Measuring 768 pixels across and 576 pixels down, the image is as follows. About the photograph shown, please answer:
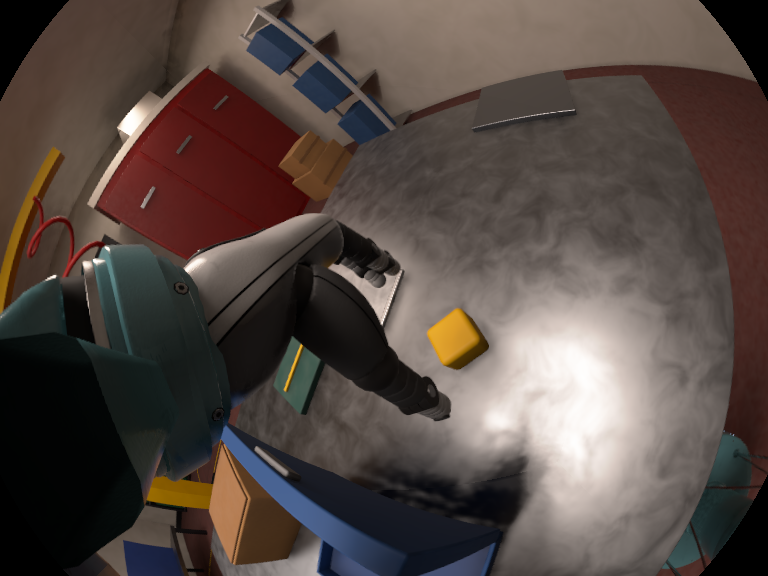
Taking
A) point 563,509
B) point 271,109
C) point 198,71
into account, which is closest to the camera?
point 563,509

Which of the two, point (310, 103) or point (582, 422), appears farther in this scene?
point (310, 103)

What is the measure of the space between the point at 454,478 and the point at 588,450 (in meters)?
0.172

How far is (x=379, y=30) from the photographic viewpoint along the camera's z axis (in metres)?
1.685

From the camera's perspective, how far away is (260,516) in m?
0.297

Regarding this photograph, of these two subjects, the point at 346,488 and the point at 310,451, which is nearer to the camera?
the point at 346,488

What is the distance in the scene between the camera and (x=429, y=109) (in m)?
2.493

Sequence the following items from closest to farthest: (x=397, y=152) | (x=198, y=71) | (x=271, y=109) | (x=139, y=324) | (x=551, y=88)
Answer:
(x=139, y=324)
(x=551, y=88)
(x=397, y=152)
(x=198, y=71)
(x=271, y=109)

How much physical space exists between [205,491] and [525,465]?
3710 millimetres

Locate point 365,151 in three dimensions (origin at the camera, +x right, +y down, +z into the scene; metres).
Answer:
(-0.071, -0.525, 0.893)

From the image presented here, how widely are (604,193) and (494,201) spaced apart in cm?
19.8

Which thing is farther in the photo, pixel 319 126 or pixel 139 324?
pixel 319 126

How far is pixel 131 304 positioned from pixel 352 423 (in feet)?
1.462

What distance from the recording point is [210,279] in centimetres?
5.5

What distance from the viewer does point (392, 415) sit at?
36.8 centimetres

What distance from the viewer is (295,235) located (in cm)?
9.2

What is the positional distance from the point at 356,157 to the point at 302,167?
2.135m

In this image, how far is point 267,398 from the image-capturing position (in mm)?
621

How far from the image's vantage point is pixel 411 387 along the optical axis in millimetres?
109

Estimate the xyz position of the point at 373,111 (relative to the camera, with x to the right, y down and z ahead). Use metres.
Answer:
(-0.111, -1.871, 2.284)

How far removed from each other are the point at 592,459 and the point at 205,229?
11.440 feet

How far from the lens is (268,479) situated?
5.39 inches

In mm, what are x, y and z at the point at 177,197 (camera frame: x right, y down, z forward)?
(-2446, -1072, 2224)
